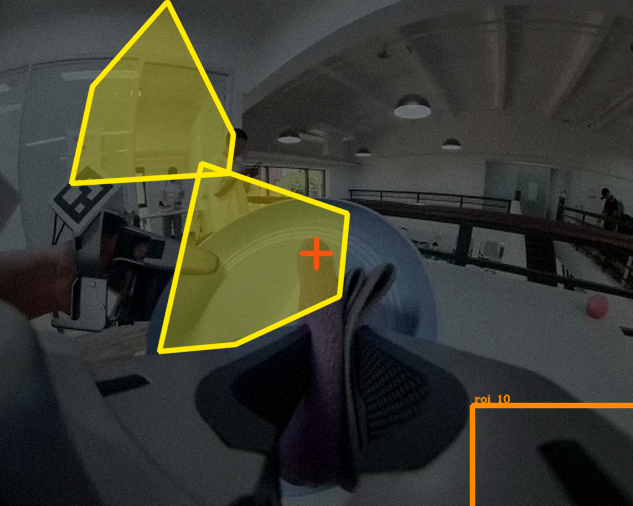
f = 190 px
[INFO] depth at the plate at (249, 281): 0.7 feet
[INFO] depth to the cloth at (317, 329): 0.3 feet
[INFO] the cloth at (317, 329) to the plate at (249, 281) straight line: 0.5 feet
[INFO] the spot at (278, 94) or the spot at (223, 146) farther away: The spot at (278, 94)
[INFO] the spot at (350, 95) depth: 12.8 feet
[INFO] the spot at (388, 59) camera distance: 7.9 feet
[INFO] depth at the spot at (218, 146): 6.3 feet
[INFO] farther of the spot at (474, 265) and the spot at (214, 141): The spot at (214, 141)
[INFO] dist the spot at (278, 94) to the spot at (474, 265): 17.1 feet
